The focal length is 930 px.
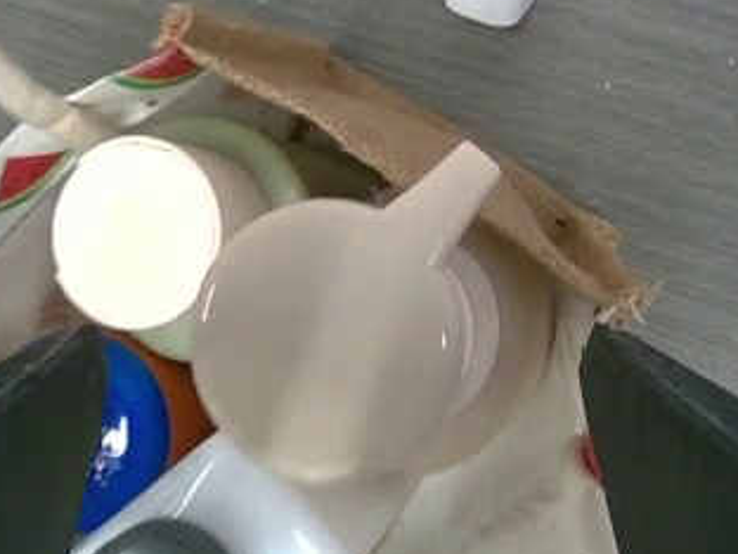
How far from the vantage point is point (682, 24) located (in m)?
0.344

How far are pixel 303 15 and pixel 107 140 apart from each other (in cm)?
17.1

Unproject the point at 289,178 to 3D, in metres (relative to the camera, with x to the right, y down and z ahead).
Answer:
(-0.021, -0.025, 0.239)

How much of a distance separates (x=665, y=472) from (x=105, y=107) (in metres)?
0.170

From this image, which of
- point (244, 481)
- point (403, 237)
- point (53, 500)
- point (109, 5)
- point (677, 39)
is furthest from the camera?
point (109, 5)

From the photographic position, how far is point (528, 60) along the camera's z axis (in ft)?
1.169

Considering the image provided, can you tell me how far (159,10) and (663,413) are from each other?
1.081 ft

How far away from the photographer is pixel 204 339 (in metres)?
0.166

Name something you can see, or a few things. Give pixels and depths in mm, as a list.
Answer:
- tan pump-top bottle (332, 311): 161 mm

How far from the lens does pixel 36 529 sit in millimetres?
122

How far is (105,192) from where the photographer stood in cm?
22.4

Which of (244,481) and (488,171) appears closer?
(488,171)

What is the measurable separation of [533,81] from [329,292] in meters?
0.221

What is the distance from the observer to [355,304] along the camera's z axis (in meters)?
0.160

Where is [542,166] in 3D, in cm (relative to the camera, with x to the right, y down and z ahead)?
(6.6, -4.2, 35.6)

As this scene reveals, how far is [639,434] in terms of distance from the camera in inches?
4.85

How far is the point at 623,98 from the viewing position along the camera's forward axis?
349 mm

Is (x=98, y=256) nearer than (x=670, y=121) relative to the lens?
Yes
